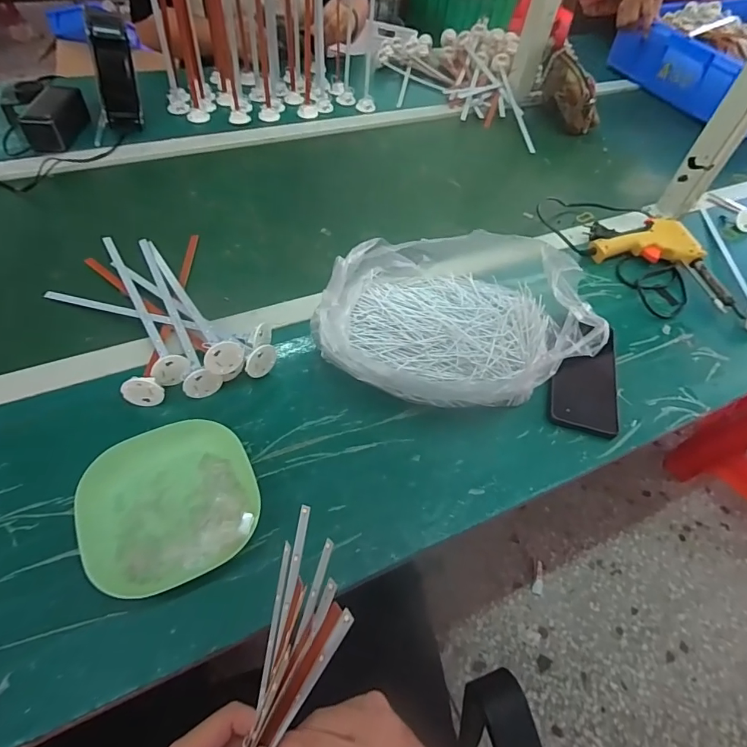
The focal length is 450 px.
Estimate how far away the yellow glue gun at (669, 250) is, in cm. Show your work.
Endpoints: (587, 249), (737, 306)
Real size ≈ 23.7 cm
Size in the image = √((737 - 587)² + (306 - 249)²) = 160 px
Distance from the camera = focal length × real size / size in the image = 450 × 23.7 / 160 = 66.7 cm
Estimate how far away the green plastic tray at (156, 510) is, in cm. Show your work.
Endpoints: (77, 544), (255, 473)
Real size ≈ 17.2 cm
Size in the image = √((255 - 77)² + (544 - 473)²) = 192 px
Distance from the camera = focal length × real size / size in the image = 450 × 17.2 / 192 = 40.3 cm
